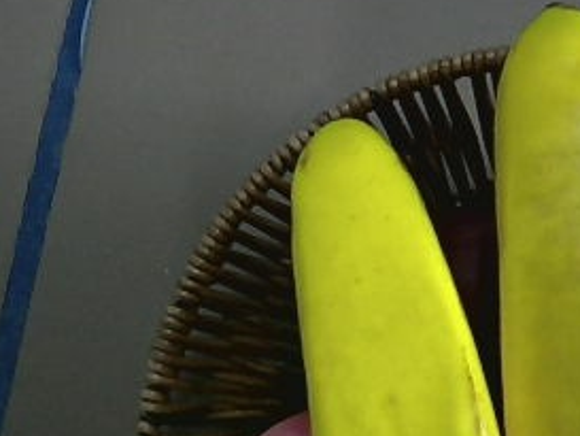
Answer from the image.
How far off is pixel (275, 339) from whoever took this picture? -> 11.9 inches.
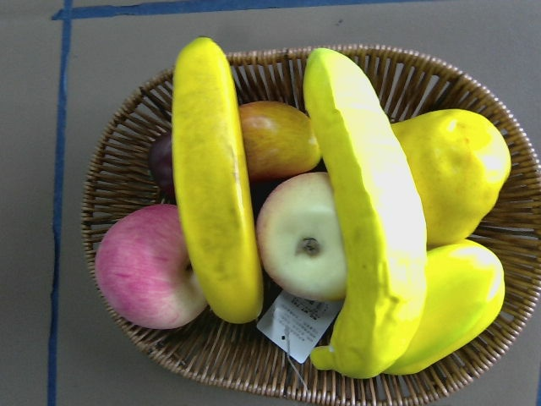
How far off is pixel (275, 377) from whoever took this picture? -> 10.4 inches.
